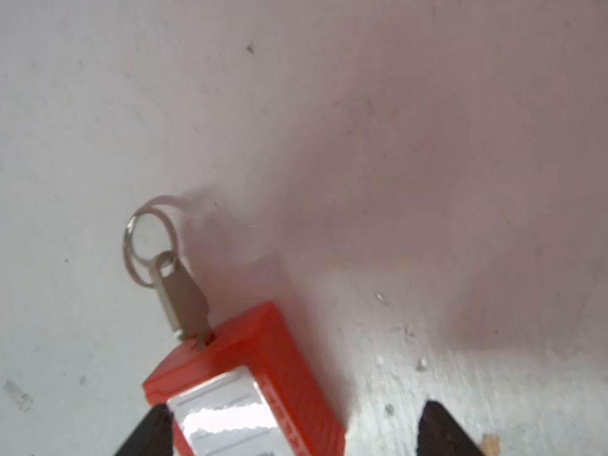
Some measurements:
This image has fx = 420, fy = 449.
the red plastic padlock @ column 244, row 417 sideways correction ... Left: 0.4 inches
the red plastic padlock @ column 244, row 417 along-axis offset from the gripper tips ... 0.4 inches
